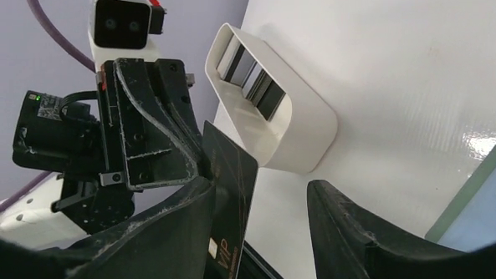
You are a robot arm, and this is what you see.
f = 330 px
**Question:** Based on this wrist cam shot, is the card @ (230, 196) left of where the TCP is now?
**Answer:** Yes.

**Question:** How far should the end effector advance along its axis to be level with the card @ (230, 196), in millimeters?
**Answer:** Roughly 9mm.

